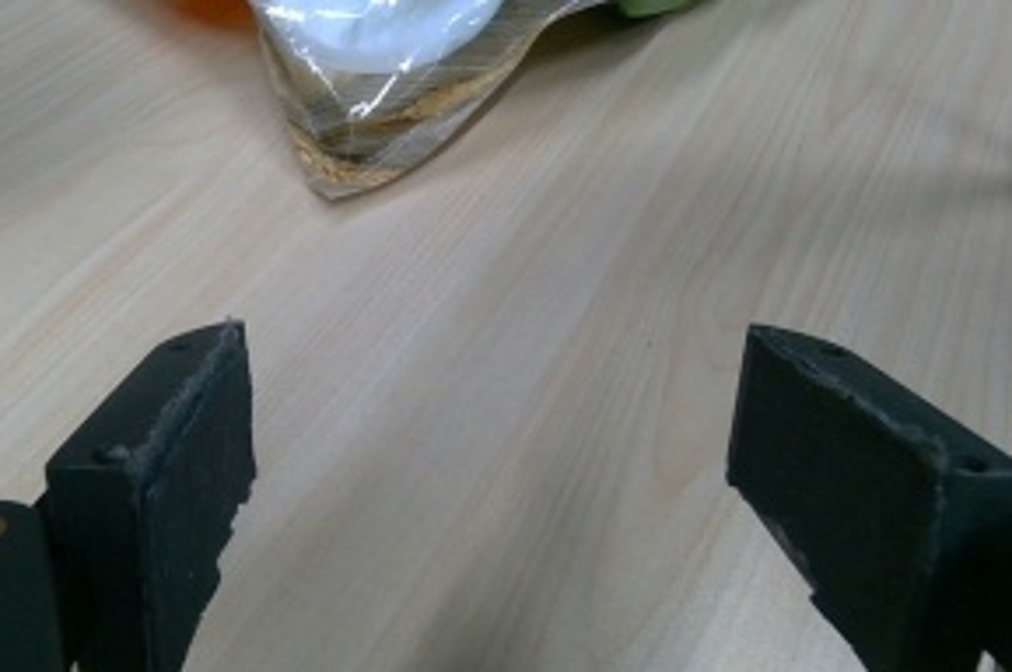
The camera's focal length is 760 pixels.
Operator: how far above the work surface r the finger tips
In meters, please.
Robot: The tips are 0.063 m up.
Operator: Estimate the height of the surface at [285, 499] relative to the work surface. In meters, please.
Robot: It's 0.000 m up.
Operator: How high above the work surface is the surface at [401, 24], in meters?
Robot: Its height is 0.031 m.
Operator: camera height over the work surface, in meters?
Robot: The camera is at 0.157 m.
